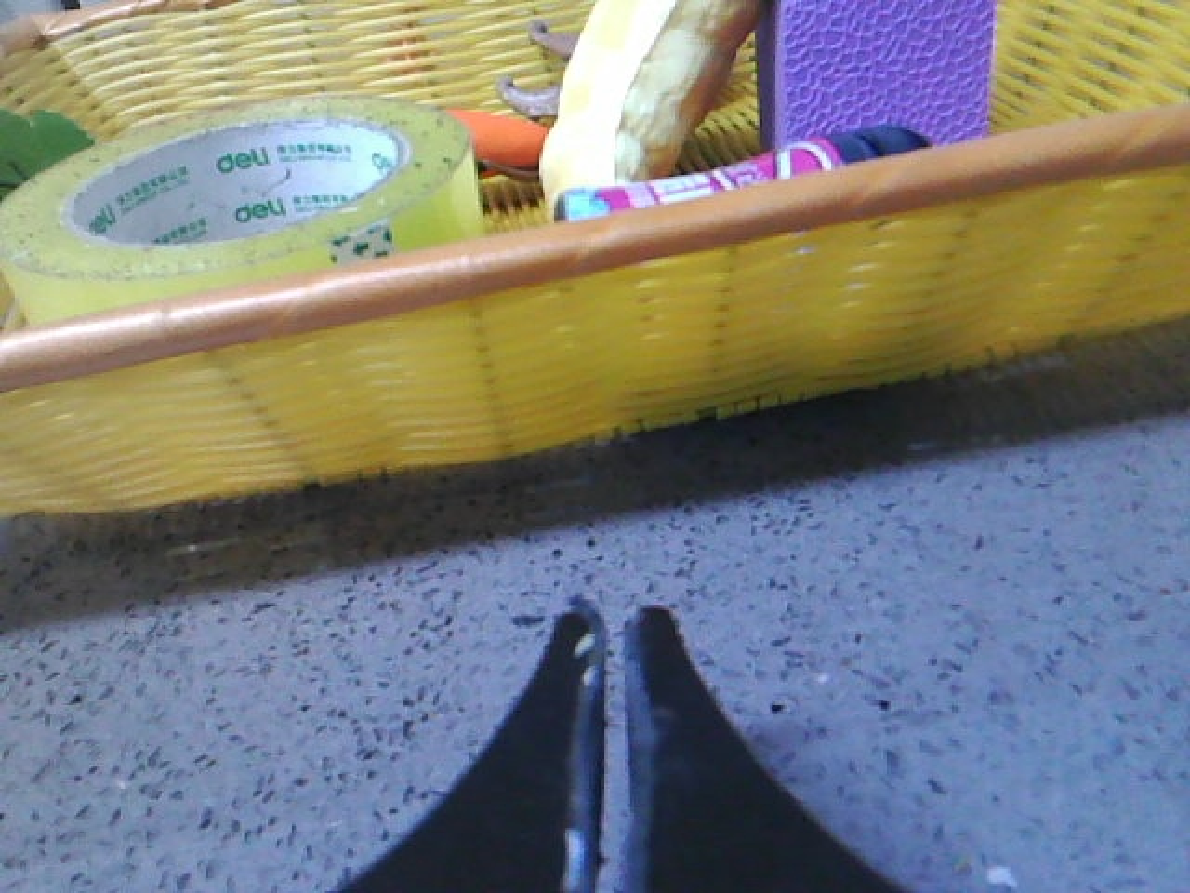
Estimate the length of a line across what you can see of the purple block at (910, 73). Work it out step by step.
Real size ≈ 6.4 cm
Opposite edges: (774, 73), (991, 73)
Size in the image = 991 − 774 = 217 px
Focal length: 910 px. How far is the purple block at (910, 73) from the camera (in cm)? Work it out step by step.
Depth = focal length × real size ÷ size in the image = 910 × 6.4 ÷ 217 = 26.8 cm
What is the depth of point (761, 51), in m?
0.286
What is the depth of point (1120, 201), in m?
0.161
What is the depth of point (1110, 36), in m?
0.295
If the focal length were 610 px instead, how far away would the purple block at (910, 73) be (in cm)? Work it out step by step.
Depth = focal length × real size ÷ size in the image = 610 × 6.4 ÷ 217 = 18.0 cm
